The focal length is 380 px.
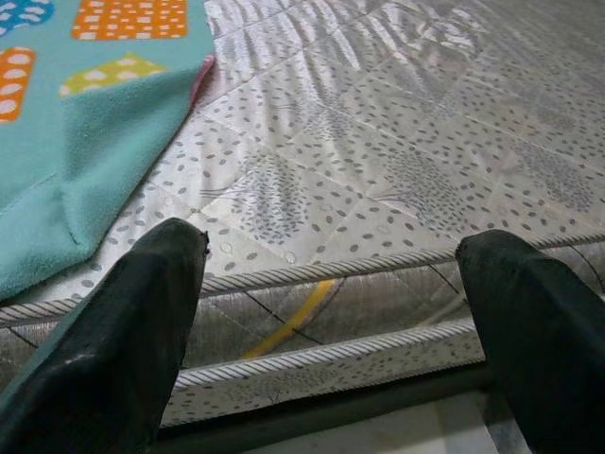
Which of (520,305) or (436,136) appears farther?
(436,136)

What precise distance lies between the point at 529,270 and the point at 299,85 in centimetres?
41.8

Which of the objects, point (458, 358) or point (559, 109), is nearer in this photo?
point (458, 358)

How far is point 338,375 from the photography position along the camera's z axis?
1.172ft

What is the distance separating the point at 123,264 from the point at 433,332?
312mm

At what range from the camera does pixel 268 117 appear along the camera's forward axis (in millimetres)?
402

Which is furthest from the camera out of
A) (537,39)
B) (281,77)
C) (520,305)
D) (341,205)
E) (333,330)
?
(537,39)

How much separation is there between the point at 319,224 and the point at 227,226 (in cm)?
7.4

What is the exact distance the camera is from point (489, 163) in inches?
15.87

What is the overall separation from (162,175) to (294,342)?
17.6cm

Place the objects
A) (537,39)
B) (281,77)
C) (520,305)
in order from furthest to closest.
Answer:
(537,39) > (281,77) > (520,305)

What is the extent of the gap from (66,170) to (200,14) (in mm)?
364

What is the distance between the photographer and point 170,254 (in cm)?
7.9

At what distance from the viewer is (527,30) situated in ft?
2.239

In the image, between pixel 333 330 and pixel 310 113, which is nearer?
pixel 333 330

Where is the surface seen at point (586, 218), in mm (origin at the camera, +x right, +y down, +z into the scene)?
(271, -6, 367)

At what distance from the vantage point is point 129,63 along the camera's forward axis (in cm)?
43.2

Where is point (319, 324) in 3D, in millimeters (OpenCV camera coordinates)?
(12, 76, 291)

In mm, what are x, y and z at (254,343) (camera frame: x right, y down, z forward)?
(-35, 87, 280)

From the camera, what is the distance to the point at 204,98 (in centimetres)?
40.8

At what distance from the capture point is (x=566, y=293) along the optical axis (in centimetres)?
6.8

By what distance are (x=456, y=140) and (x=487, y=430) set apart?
19.80 inches

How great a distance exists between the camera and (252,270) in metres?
0.277
